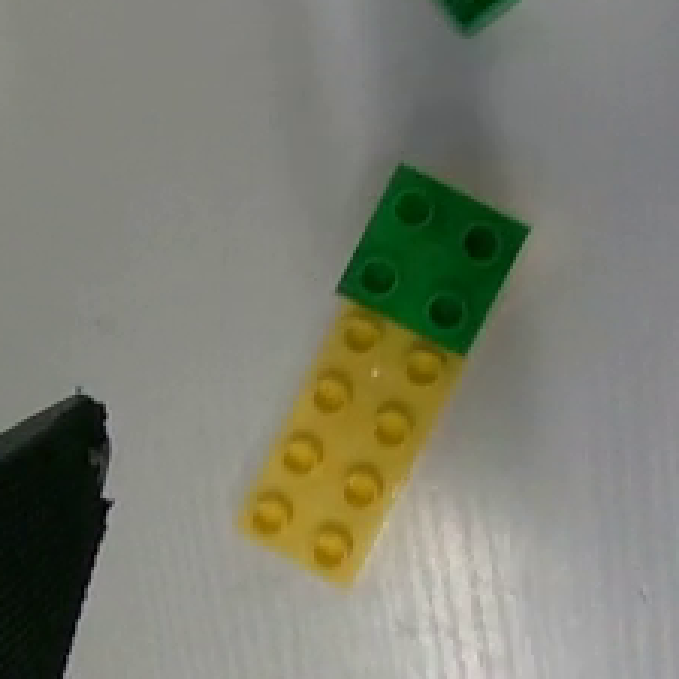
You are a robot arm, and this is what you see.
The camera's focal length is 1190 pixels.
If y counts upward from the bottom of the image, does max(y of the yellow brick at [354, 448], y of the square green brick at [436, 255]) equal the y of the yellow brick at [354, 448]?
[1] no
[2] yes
1
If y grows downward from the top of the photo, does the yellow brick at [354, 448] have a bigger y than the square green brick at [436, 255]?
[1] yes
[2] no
1
